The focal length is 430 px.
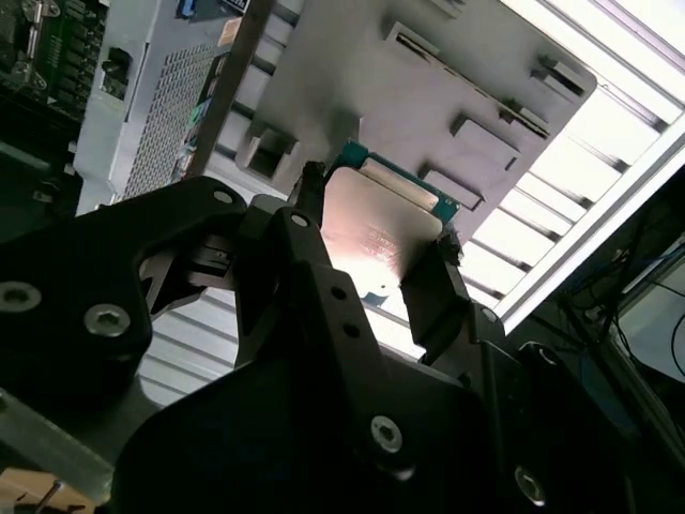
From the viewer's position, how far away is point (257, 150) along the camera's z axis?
33.9 centimetres

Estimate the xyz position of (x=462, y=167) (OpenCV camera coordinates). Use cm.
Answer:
(10.3, -7.3, 35.6)

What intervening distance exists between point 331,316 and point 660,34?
0.37 metres

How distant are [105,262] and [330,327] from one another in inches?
1.61

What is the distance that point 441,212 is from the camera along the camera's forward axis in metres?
0.14

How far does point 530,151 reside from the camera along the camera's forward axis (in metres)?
0.35

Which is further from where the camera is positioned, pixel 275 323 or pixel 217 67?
pixel 217 67

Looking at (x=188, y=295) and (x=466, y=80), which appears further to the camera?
(x=466, y=80)

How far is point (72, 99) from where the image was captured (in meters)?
0.32

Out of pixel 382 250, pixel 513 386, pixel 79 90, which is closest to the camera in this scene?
pixel 513 386

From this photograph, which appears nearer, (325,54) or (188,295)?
(188,295)

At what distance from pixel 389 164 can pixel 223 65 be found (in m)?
0.23

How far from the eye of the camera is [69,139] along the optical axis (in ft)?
1.11

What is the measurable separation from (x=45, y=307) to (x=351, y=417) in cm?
4.8

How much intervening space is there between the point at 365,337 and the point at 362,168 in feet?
0.24

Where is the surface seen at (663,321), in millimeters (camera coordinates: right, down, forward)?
(1014, 210, 1321)

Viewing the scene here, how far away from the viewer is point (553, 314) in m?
1.34

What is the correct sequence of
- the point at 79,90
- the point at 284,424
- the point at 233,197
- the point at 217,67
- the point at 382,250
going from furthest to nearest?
the point at 79,90, the point at 217,67, the point at 382,250, the point at 233,197, the point at 284,424

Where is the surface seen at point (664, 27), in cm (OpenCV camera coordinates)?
(23.3, -16.4, 30.3)

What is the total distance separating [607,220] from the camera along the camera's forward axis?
38.3cm

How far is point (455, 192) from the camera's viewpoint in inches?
14.11

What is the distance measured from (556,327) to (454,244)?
1.28 meters

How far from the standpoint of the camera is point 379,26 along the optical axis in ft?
1.00
